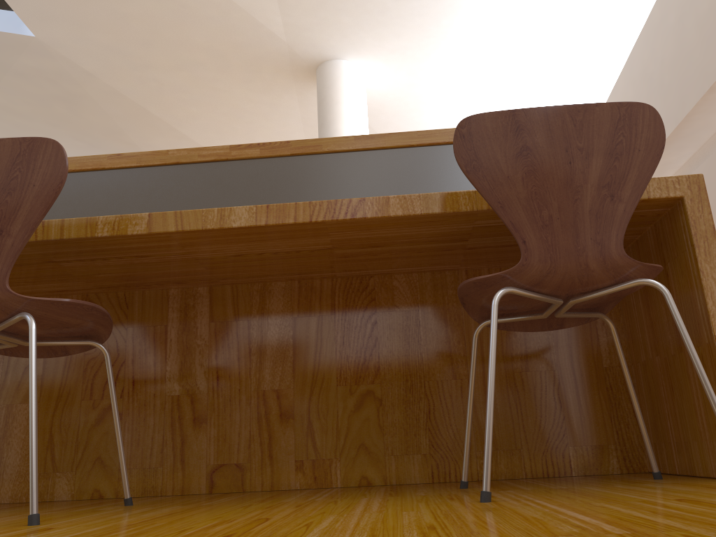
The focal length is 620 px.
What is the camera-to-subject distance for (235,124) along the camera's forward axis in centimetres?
648

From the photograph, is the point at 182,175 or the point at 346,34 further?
the point at 346,34

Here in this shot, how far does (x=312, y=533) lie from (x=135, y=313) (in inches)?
48.2

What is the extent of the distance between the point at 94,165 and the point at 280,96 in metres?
4.16

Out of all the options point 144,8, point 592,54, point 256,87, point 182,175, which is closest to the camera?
point 182,175

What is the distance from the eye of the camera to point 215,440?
164 cm

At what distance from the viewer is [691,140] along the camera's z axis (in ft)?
9.95

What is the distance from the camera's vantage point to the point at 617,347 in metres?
1.35

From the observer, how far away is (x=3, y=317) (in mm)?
1154

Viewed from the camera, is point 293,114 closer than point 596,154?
No

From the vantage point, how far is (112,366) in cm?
172

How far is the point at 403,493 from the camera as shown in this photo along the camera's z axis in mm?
1251

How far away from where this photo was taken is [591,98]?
4374 mm

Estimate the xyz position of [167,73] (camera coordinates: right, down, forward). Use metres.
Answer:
(-1.73, -1.77, 5.63)

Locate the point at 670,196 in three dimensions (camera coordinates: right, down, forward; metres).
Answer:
(0.65, -0.15, 1.28)

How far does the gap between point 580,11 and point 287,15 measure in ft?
7.07

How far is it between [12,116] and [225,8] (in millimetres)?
3800

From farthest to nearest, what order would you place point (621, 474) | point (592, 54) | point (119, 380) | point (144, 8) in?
point (144, 8) → point (592, 54) → point (119, 380) → point (621, 474)

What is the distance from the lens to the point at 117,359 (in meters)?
1.72

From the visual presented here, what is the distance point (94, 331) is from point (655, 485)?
117 cm

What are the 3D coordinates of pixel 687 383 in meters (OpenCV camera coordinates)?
(0.70, 0.24, 1.32)

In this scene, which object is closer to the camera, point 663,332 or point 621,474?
point 663,332

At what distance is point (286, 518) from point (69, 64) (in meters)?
5.81
